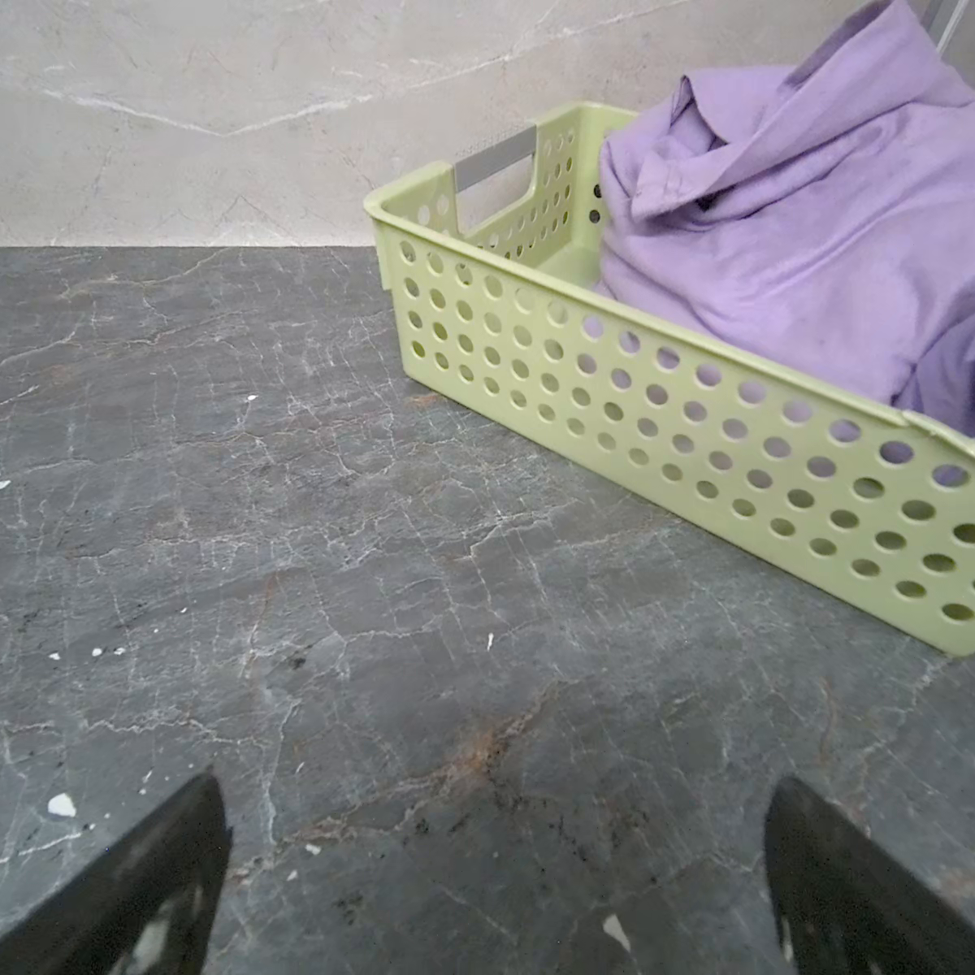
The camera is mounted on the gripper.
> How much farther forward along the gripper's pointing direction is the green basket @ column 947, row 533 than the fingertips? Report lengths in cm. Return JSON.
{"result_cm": 8.4}
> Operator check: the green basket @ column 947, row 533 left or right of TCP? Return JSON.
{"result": "right"}
